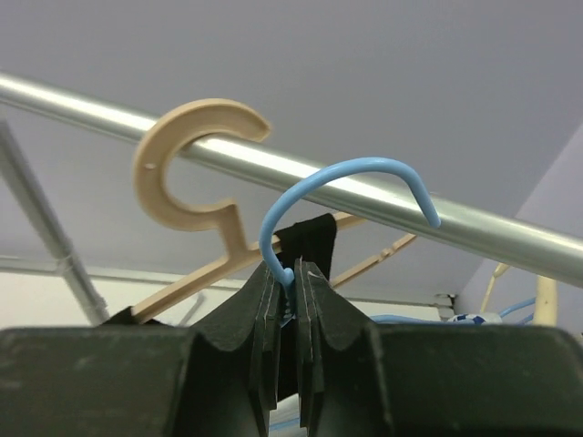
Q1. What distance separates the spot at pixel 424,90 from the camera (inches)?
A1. 19.2 in

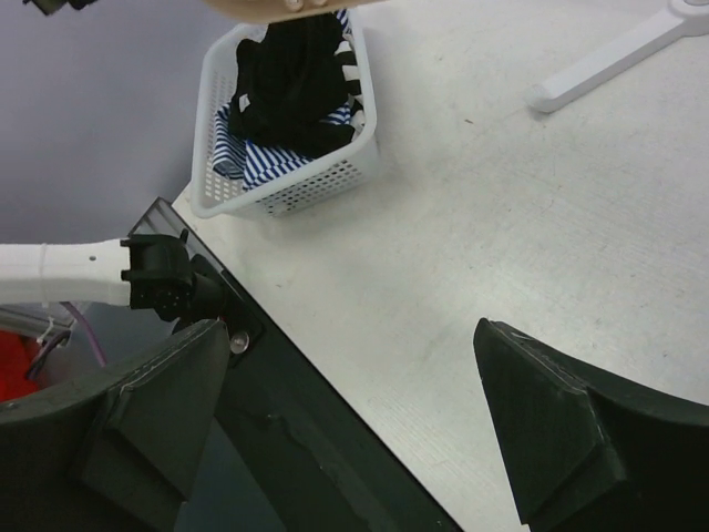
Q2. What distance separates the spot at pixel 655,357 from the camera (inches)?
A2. 14.0 in

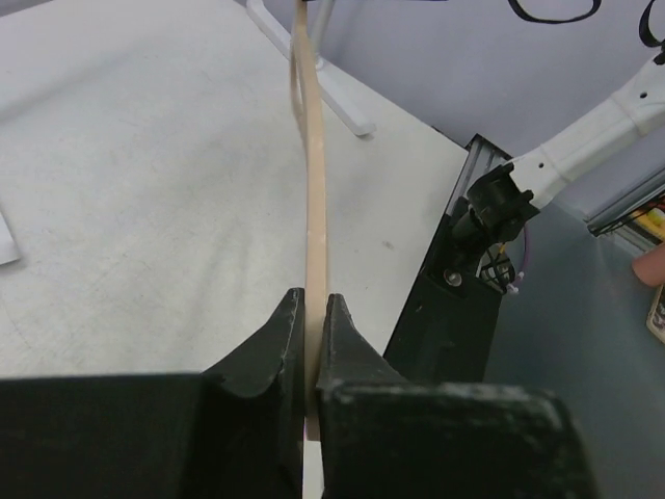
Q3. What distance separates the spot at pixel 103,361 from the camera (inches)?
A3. 15.5 in

